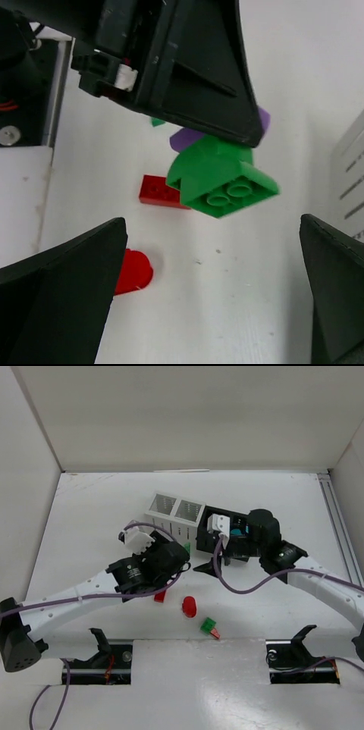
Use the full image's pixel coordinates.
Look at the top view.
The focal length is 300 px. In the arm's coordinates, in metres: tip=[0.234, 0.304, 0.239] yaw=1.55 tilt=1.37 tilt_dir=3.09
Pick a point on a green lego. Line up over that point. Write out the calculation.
Green lego: at (222, 182)
Going straight down, the gripper lands at: (192, 290)
Offset right in the picture ≈ 0.005 m
Offset up in the picture ≈ 0.022 m
Picture right, in the arm's axes = (cos(yaw), sin(yaw)) = (cos(1.55), sin(1.55)) = (0.021, 1.000)
Picture up, in the arm's axes = (-sin(yaw), cos(yaw)) = (-1.000, 0.021)
Move = offset right × picture right + offset up × picture up = 0.005 × (0.021, 1.000) + 0.022 × (-1.000, 0.021) = (-0.022, 0.005) m
Target = tip + move = (0.234, 0.304) + (-0.022, 0.005) = (0.212, 0.309) m
Length of the move = √((-0.022)² + 0.005²) = 0.023 m
Already lined up (within 0.02 m)? 0.023 ≥ 0.02, so no
